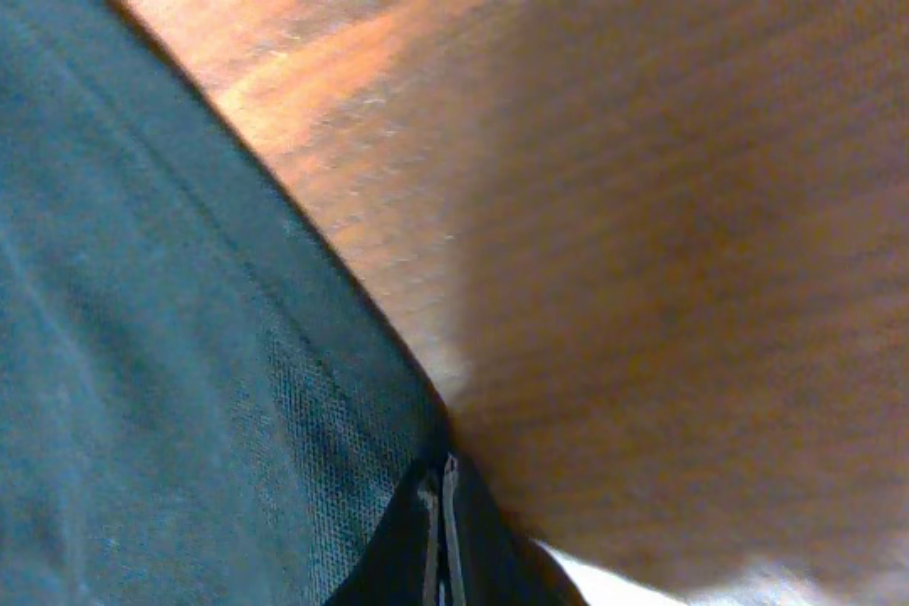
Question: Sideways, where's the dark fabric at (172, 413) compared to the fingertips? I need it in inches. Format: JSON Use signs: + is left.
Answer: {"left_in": 2.4}

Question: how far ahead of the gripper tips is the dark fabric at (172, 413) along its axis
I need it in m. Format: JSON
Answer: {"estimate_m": 0.029}

